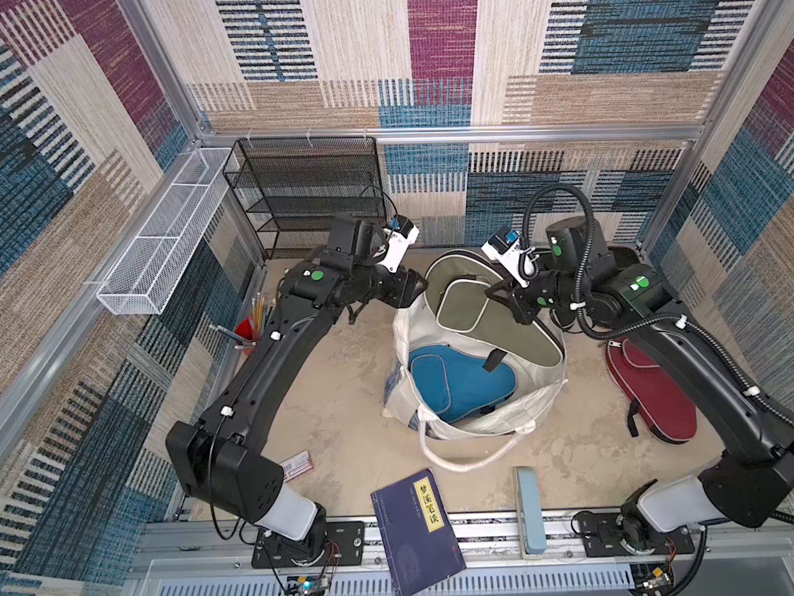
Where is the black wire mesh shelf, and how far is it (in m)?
(283, 178), 1.075 m
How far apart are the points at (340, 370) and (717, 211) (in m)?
0.978
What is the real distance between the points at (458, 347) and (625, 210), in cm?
65.5
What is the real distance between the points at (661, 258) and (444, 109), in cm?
77.2
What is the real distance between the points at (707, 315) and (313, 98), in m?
1.074
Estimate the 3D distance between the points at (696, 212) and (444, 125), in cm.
67.9
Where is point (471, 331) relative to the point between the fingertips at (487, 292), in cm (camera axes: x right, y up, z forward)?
-2.2, -7.6, 6.7
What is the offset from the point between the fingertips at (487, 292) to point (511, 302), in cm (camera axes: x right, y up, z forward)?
2.2, -1.4, -10.3
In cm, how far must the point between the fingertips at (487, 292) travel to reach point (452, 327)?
11.0
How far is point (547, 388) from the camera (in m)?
0.706
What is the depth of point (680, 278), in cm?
111.4
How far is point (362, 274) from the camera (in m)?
0.619
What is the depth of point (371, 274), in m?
0.635
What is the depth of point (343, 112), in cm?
92.7
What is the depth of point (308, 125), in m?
0.950
